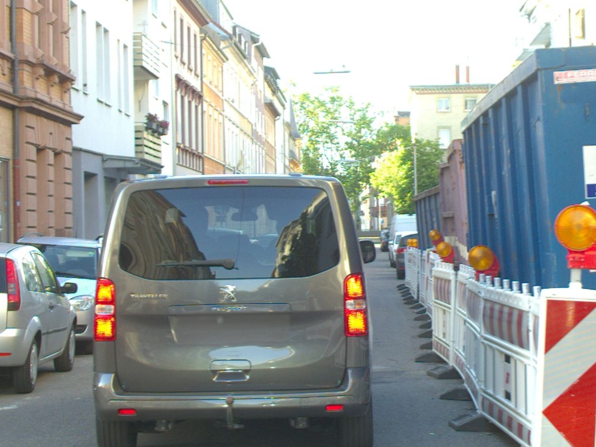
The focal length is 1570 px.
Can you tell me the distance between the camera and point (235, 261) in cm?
980

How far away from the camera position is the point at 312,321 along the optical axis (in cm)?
976

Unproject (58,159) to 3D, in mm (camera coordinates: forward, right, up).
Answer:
(33326, -5081, 1349)

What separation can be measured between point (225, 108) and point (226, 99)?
0.49 m

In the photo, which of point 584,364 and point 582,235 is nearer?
point 584,364

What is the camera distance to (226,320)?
975 centimetres

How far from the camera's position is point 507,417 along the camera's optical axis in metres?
11.1

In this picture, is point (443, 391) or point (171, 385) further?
point (443, 391)

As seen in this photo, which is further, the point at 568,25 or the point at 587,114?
the point at 568,25

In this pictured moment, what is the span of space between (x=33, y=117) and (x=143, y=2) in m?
16.4

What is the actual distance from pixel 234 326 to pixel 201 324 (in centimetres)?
21

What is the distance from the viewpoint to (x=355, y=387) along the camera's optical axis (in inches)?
385

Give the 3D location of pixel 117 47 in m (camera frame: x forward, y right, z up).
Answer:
(42.13, -4.85, 4.68)

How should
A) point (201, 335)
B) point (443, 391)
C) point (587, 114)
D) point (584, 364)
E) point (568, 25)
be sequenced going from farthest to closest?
point (568, 25) → point (443, 391) → point (201, 335) → point (587, 114) → point (584, 364)

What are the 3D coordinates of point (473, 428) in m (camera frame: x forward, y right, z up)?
(11.70, 1.32, -1.53)

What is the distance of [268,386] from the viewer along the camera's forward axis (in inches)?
384

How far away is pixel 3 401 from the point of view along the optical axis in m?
14.8

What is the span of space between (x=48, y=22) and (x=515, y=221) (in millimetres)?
21750

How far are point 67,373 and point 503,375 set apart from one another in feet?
24.6

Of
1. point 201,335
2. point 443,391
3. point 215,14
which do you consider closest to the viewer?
point 201,335

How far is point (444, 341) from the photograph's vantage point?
2045 centimetres

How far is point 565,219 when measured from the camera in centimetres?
884

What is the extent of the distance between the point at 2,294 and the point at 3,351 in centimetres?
54
